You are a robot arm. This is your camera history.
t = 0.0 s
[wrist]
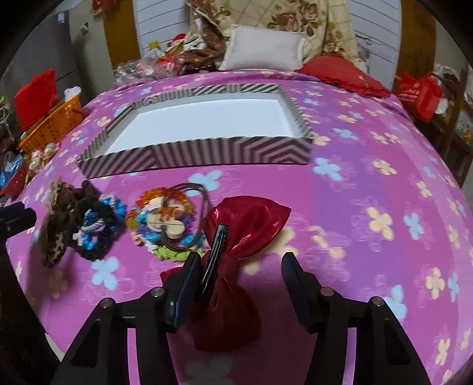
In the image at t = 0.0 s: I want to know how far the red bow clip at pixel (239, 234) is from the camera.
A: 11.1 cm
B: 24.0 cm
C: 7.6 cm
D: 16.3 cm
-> A
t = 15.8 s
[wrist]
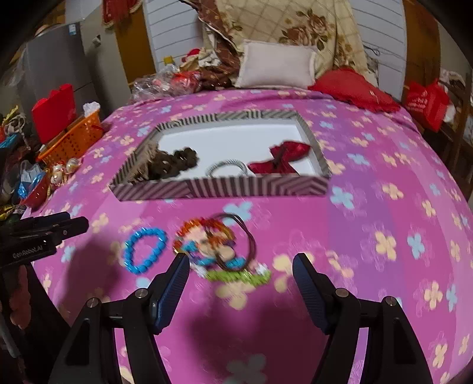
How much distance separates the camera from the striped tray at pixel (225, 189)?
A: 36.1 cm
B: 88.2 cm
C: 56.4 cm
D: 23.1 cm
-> D
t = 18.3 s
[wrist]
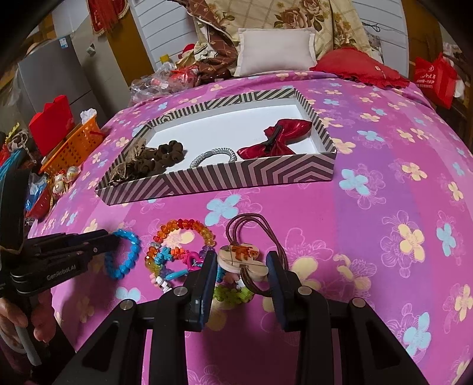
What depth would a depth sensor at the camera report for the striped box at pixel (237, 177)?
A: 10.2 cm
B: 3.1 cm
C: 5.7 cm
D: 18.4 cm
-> D
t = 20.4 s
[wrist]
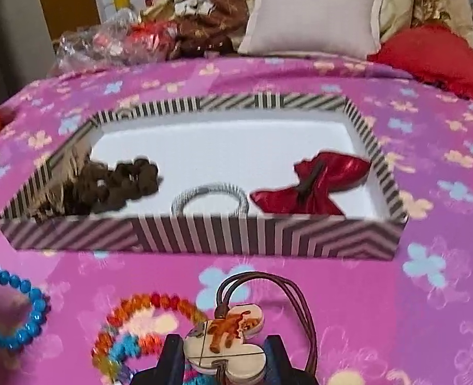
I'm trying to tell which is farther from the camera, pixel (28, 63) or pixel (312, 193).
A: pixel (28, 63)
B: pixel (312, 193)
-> A
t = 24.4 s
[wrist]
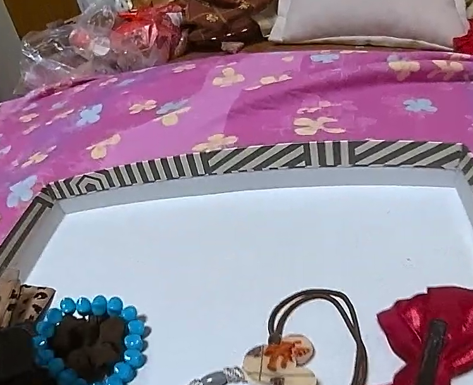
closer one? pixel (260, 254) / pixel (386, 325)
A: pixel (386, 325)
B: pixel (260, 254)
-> A
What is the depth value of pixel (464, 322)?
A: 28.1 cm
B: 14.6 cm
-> B
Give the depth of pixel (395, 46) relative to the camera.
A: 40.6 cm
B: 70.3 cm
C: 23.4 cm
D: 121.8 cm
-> B
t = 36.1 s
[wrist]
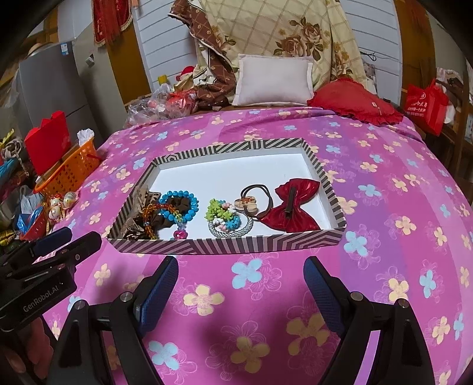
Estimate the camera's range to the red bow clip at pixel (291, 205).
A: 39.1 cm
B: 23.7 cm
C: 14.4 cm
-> B
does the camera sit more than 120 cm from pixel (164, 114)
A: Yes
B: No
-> B
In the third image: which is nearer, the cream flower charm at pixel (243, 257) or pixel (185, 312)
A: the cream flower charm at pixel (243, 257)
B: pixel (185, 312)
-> B
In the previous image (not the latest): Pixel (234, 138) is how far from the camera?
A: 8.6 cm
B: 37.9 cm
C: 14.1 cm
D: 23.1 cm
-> B
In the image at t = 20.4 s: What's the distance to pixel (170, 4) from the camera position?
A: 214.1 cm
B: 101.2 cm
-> B
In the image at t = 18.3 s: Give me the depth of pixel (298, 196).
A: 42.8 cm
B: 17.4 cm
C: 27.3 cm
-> B
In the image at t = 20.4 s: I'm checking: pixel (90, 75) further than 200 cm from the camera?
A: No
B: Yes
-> A
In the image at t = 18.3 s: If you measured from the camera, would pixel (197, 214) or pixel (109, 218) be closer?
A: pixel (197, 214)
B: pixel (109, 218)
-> A
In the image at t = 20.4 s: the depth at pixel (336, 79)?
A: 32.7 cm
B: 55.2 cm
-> B
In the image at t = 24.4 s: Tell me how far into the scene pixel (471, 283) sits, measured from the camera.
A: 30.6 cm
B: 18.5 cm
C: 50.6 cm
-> B
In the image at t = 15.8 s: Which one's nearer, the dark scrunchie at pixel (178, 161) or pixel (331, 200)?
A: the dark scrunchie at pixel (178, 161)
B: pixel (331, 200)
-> B
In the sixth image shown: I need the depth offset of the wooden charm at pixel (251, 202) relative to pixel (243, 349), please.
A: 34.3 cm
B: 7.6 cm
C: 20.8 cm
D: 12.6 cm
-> D
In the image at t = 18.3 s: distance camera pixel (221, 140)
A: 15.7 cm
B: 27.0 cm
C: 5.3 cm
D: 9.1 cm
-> B
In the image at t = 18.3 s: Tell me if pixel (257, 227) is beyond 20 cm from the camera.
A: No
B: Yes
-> A
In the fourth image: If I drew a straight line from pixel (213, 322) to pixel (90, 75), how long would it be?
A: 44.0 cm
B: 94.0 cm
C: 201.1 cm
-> B
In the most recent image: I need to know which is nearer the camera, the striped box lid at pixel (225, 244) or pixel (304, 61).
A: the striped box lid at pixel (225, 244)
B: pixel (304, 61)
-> A
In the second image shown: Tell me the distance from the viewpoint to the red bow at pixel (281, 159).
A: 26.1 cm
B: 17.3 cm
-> A
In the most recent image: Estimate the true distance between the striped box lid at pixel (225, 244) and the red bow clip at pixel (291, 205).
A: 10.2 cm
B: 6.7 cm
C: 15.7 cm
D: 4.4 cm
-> A
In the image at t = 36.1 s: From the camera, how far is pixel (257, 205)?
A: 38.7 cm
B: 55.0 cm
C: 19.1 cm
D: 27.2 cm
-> D
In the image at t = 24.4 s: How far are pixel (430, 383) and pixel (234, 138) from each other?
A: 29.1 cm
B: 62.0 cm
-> A
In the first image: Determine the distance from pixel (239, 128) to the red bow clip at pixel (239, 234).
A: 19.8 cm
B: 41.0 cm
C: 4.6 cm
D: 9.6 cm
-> A
